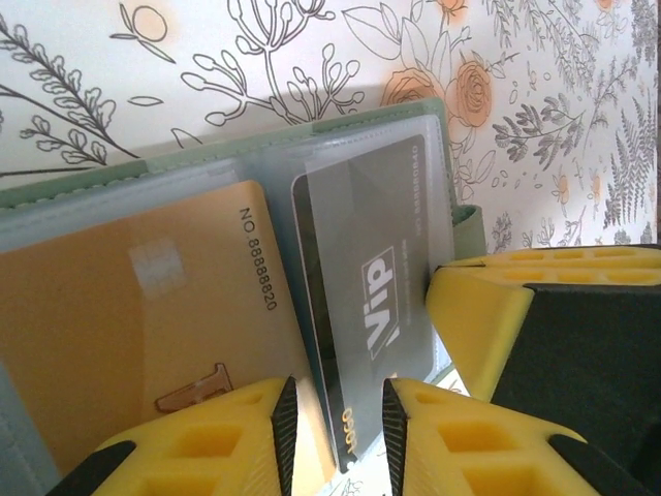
How far do you reckon the black VIP card seen at <362, 258> is from the tan-orange card seen at <135, 310>?
1) 25 mm 2) 54 mm
Answer: 2) 54 mm
Point <365, 291> to point <179, 38>, how far?
1) 73 mm 2) 111 mm 3) 49 mm 4) 168 mm
Answer: 1) 73 mm
Please estimate how far point <578, 150> lies from point <127, 226>.
1) 261 mm 2) 809 mm 3) 460 mm
Answer: 1) 261 mm
